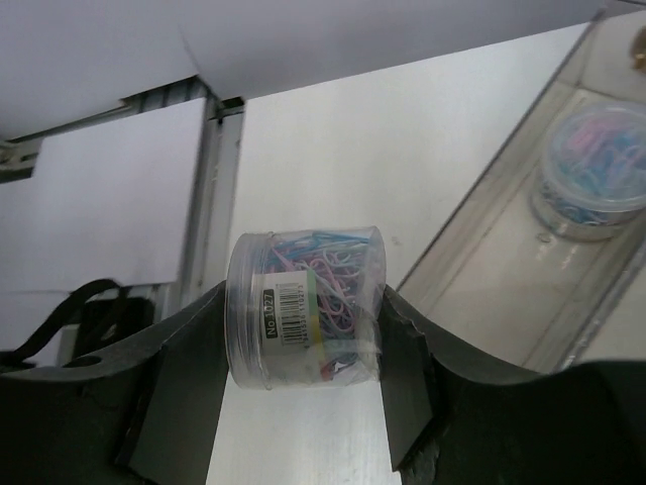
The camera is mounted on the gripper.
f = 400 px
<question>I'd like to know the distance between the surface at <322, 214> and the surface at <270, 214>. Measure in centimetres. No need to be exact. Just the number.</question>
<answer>4</answer>
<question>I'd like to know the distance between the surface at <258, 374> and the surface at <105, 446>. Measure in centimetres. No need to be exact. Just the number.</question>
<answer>7</answer>
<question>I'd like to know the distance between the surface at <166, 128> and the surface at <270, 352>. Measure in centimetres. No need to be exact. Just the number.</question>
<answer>33</answer>
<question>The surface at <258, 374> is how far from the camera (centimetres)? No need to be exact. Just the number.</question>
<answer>13</answer>
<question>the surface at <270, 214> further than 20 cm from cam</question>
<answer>yes</answer>
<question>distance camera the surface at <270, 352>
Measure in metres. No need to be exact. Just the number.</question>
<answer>0.12</answer>
